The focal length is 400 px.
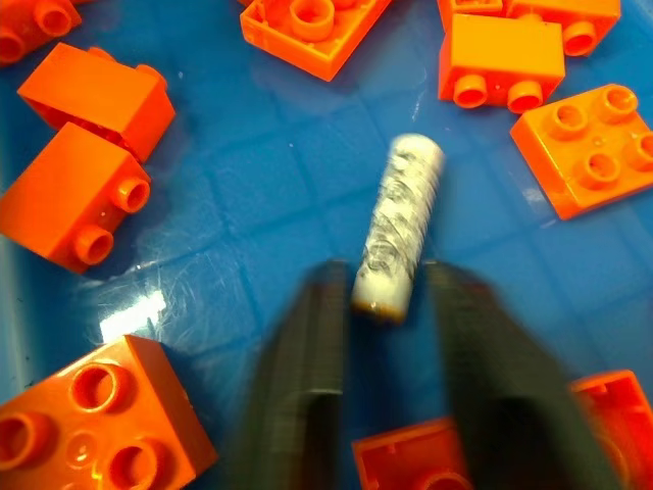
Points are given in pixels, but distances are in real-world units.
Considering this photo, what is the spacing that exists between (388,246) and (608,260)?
0.07m

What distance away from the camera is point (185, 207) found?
114 millimetres

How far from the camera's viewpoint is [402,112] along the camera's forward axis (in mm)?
127

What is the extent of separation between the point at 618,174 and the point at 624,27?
7.2 cm

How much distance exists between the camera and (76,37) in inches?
5.20

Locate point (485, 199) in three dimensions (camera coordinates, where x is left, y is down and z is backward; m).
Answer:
(-0.048, -0.013, -0.118)

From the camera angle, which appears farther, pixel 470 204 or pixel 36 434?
pixel 470 204

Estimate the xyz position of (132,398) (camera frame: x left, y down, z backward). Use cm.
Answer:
(3.8, 3.1, -8.0)

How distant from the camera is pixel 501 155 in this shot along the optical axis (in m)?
0.12

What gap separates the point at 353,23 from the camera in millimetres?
119

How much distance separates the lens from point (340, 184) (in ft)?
0.39

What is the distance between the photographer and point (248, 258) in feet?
0.36

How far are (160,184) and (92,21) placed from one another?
68 millimetres

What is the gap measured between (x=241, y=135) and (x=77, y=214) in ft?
0.17

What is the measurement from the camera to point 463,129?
126 mm

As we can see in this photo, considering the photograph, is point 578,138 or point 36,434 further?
point 578,138

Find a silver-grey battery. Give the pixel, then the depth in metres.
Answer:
(397, 224), 0.102 metres

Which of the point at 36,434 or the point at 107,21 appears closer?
the point at 36,434
